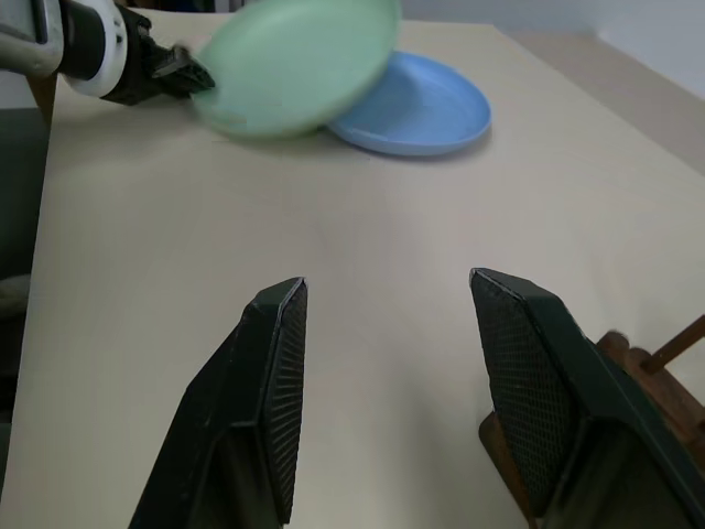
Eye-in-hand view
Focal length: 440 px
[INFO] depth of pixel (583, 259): 0.318 m
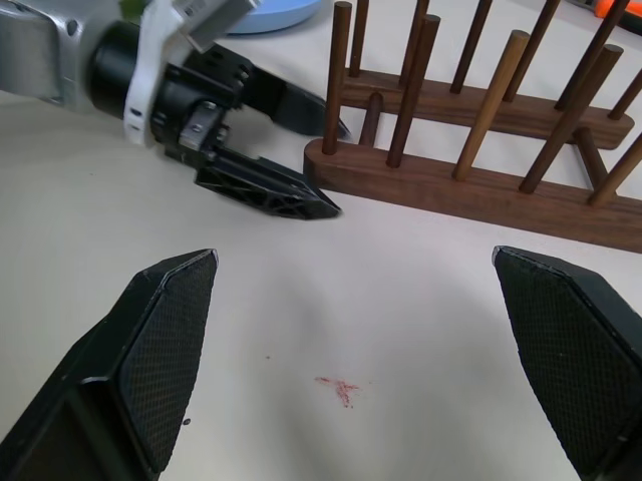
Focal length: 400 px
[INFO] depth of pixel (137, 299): 0.069 m
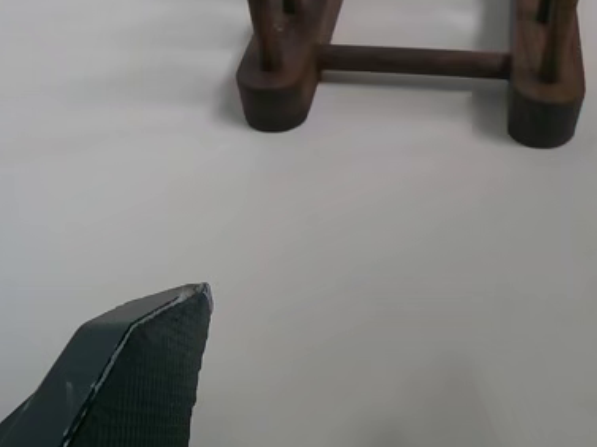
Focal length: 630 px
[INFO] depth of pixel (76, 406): 0.065 m
